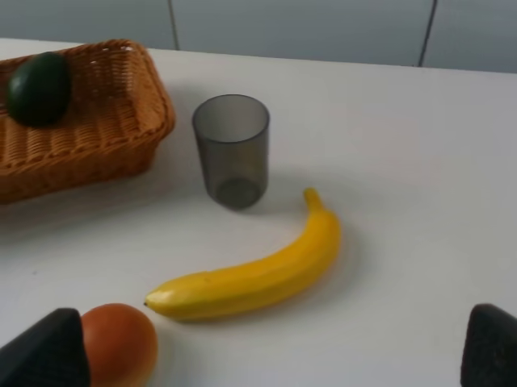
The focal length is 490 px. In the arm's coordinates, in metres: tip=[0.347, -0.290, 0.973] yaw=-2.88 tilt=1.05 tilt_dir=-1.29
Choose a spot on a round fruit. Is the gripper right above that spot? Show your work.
Round fruit: at (122, 343)
Spot straight below the gripper: below the picture
Gap right in the picture ~ -0.109 m
Gap up in the picture ~ 0.082 m
Picture right, in the arm's axes = (cos(yaw), sin(yaw)) = (cos(-2.88), sin(-2.88)) = (-0.966, -0.259)
Picture up, in the arm's axes = (-sin(yaw), cos(yaw)) = (0.259, -0.966)
Move = gap right * picture right + gap up * picture up = -0.109 * (-0.966, -0.259) + 0.082 * (0.259, -0.966) = (0.127, -0.051) m
Goal = tip + move = (0.347, -0.290) + (0.127, -0.051) = (0.474, -0.341) m
Length of the move = sqrt(0.127**2 + (-0.051)**2) = 0.137 m
Lined up (within 0.02 m)? 0.137 >= 0.02, so no
